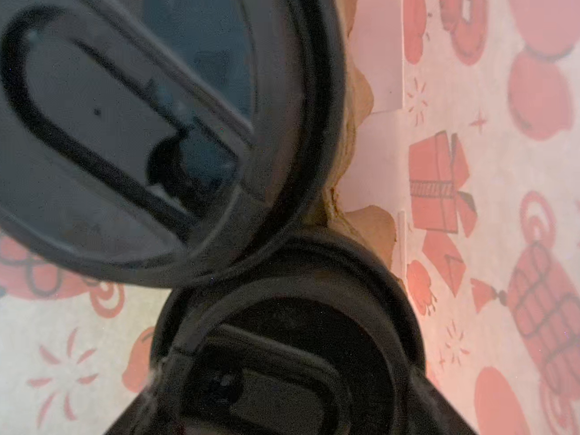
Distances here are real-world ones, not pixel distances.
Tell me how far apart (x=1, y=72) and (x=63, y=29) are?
0.014 meters

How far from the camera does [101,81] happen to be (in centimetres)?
5.3

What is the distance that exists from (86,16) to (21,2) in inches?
0.44

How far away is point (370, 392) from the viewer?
78 millimetres

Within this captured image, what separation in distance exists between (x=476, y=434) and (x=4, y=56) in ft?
0.367

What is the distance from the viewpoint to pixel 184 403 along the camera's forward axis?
76 millimetres

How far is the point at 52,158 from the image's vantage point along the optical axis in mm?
57

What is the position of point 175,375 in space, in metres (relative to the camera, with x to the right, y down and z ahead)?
(-0.027, 0.035, 0.072)

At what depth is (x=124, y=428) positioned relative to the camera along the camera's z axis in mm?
64

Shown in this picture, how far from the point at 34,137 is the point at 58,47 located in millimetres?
16

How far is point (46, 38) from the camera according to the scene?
51 mm

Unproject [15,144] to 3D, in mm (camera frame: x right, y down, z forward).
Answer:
(-53, -13, 56)

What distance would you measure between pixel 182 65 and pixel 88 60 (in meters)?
0.017

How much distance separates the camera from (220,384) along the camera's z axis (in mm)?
76

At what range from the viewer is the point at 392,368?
75 millimetres

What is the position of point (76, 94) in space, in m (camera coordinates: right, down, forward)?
(-0.039, -0.021, 0.054)

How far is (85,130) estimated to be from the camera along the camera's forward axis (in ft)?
0.182
